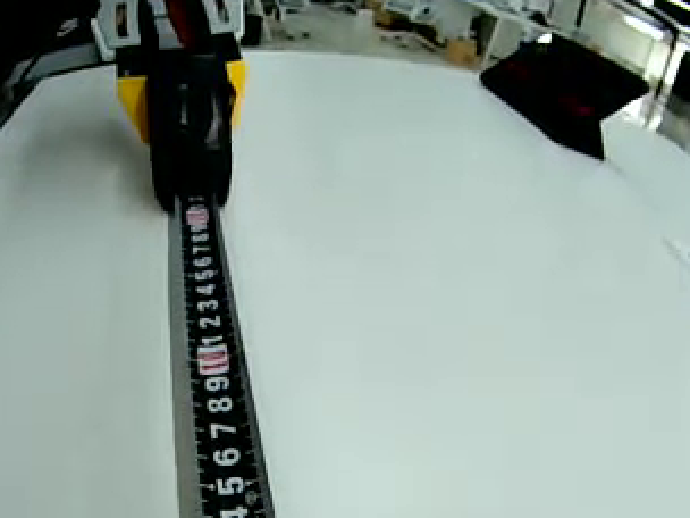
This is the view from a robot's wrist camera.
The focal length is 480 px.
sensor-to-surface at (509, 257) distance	27.4 cm.
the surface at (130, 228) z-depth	24.0 cm.
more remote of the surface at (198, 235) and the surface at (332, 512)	The surface at (198, 235).
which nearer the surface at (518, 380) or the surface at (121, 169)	The surface at (518, 380).
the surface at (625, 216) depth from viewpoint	38.2 cm.
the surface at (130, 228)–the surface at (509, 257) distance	21.2 cm.
